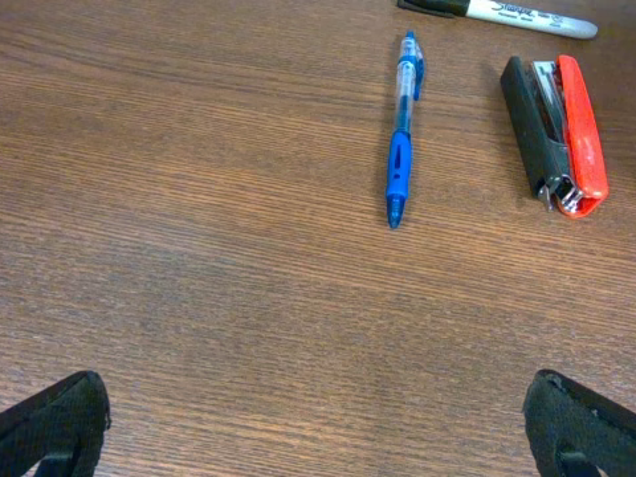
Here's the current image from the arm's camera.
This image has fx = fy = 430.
Is the blue pen at (410, 65) inside 15 cm of the manipulator's finger tips? no
